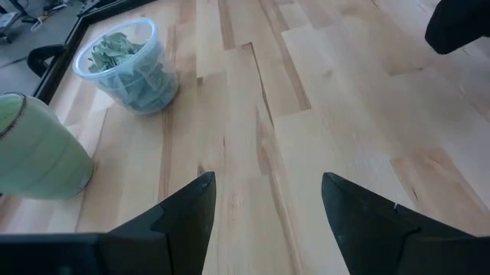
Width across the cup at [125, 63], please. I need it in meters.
0.111
